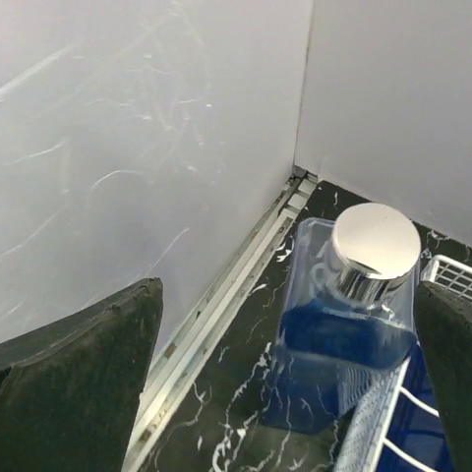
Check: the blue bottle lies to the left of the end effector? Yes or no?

No

